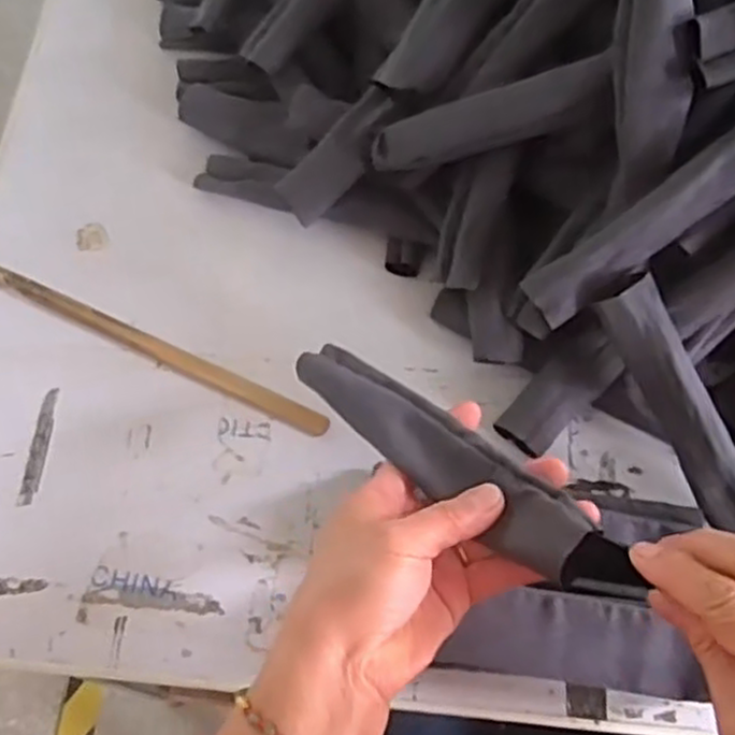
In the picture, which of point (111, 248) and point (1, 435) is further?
point (111, 248)

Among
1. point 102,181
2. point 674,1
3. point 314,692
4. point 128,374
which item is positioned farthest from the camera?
point 102,181

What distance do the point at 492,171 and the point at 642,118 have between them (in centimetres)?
9.5

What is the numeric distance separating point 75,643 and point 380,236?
1.093ft

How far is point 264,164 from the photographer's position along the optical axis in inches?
23.16

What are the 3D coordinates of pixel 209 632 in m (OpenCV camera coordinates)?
(-0.094, 0.157, 0.454)

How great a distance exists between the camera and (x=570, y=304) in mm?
464

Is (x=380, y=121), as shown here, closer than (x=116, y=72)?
Yes

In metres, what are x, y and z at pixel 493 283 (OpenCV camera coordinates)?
(0.079, -0.053, 0.516)

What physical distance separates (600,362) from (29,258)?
0.401 m

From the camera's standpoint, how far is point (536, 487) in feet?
1.224

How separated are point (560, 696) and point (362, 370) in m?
0.214

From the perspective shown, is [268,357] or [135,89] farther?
[135,89]

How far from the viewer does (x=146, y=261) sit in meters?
0.565

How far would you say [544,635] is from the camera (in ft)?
1.401

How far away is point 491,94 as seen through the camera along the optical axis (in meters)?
0.490

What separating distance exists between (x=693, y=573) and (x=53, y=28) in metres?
0.643

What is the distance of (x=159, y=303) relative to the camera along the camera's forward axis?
0.551m

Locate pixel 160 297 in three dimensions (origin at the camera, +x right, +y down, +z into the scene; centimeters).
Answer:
(-14.6, -4.9, 55.3)

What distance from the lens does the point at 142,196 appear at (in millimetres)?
596

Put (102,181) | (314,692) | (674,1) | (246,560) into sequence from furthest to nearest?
(102,181) > (246,560) > (674,1) > (314,692)

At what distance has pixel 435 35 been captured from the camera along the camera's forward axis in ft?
1.689

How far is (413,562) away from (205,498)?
18.5 cm
